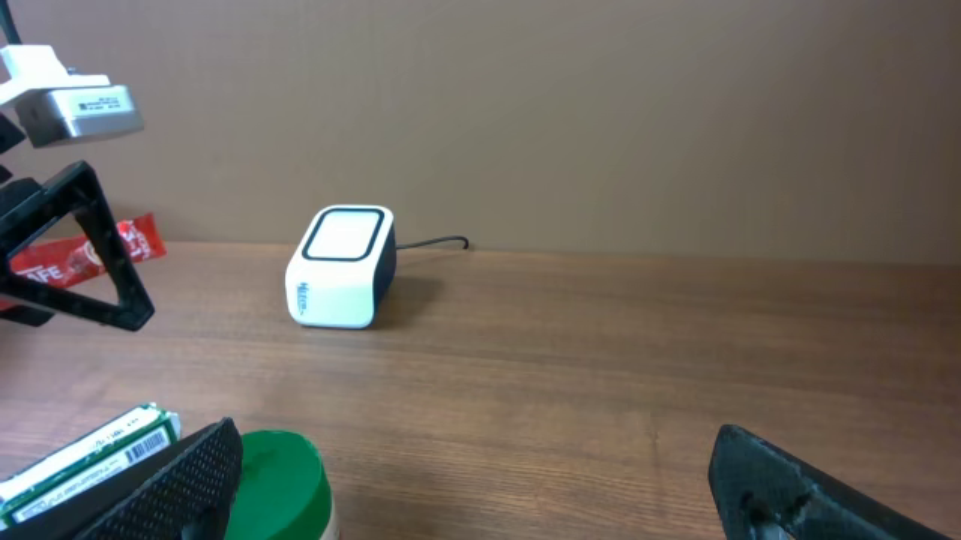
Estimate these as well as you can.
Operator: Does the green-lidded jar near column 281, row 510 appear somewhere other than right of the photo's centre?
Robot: Yes.
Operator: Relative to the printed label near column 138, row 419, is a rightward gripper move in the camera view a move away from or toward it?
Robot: Away from.
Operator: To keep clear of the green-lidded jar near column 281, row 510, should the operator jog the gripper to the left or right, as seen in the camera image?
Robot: Right.
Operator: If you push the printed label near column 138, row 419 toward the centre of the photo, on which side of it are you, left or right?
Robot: Left.
